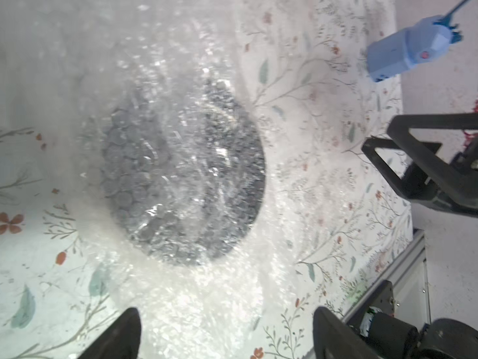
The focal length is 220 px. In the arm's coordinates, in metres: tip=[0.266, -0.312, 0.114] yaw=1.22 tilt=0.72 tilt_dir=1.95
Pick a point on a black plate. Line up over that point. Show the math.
Black plate: pixel (182, 176)
Where the gripper would land: (164, 257)
Error right in the image ~ 0.016 m
Error up in the image ~ 0.064 m
Image right, in the arm's axes = (cos(yaw), sin(yaw)) = (cos(1.22), sin(1.22)) = (0.344, 0.939)
Image up, in the arm's axes = (-sin(yaw), cos(yaw)) = (-0.939, 0.344)
Move = error right * image right + error up * image up = 0.016 * (0.344, 0.939) + 0.064 * (-0.939, 0.344) = (-0.055, 0.037) m
Goal = tip + move = (0.266, -0.312) + (-0.055, 0.037) = (0.211, -0.275) m
Distance to move = sqrt((-0.055)**2 + 0.037**2) = 0.066 m
Lined up to begin with (within 0.02 m)? 0.066 >= 0.02, so no
